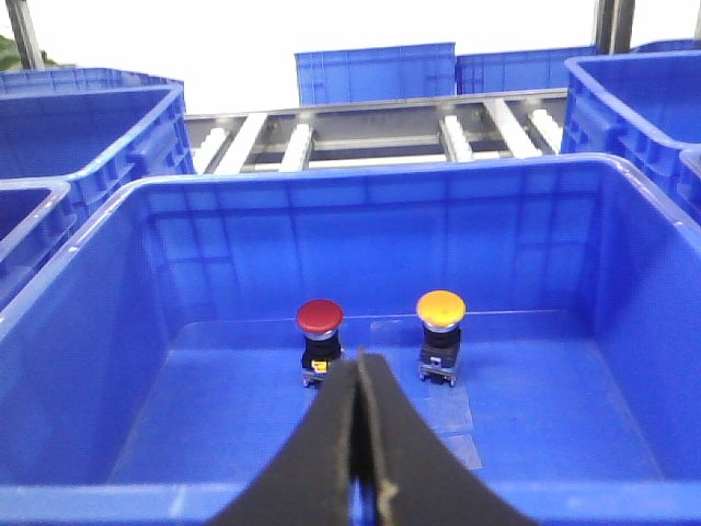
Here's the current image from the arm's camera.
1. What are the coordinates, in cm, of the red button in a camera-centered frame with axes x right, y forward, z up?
-2.2, 44.2, -5.5
